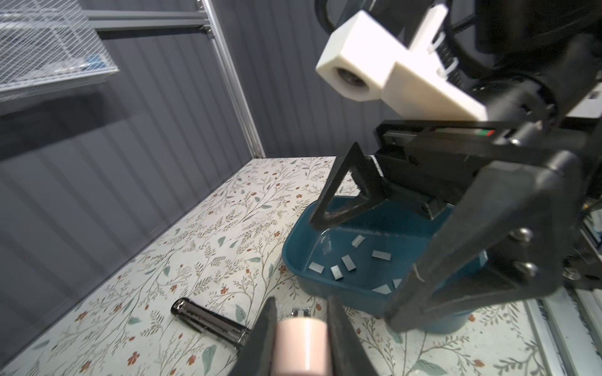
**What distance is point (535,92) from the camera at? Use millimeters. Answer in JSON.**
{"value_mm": 126}

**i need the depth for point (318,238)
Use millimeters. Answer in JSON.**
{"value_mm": 396}

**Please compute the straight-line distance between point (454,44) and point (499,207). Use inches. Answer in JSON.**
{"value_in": 4.1}

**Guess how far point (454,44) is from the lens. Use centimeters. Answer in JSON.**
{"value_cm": 12.8}

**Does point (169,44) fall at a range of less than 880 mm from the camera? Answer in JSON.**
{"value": true}

